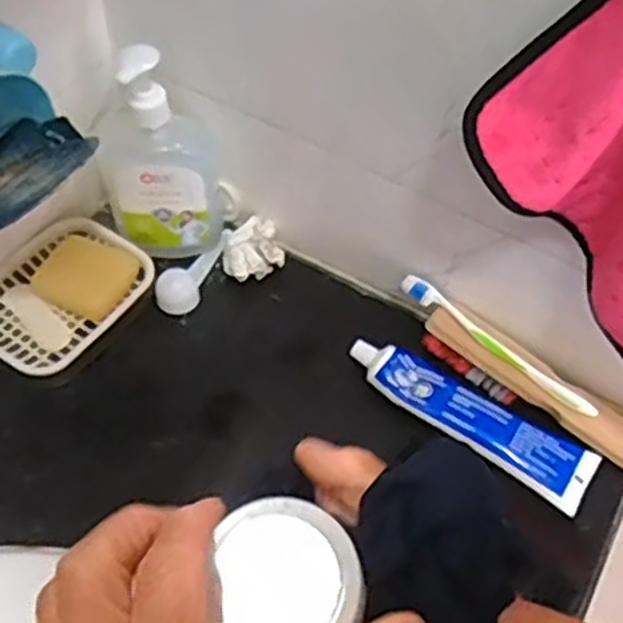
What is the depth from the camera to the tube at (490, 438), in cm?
63.1
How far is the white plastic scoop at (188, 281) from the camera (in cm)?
69.5
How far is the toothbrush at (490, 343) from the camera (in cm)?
64.6
